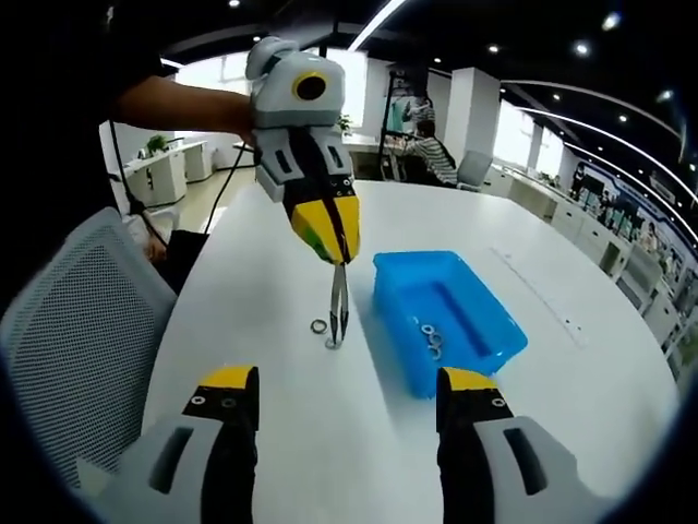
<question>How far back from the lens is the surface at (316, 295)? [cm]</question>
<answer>28.2</answer>
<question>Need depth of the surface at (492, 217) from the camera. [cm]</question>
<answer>62.4</answer>
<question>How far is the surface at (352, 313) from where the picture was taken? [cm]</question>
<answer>26.3</answer>
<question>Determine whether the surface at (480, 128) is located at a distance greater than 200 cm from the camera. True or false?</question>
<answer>true</answer>
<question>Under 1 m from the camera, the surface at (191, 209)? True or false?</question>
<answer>false</answer>
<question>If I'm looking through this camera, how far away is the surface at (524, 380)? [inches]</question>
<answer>7.3</answer>
